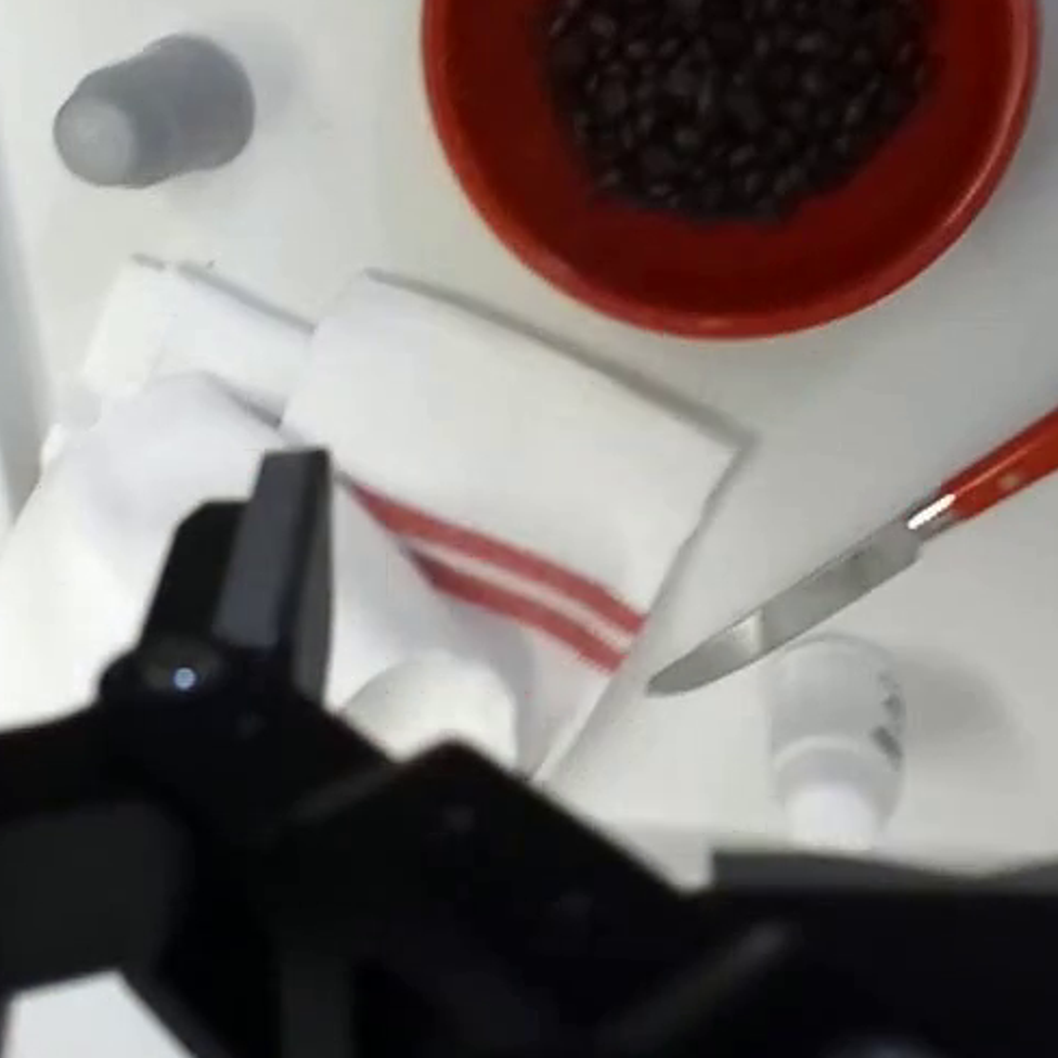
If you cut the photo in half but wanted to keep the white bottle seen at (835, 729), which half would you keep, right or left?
right

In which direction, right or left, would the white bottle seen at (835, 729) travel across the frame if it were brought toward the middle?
left

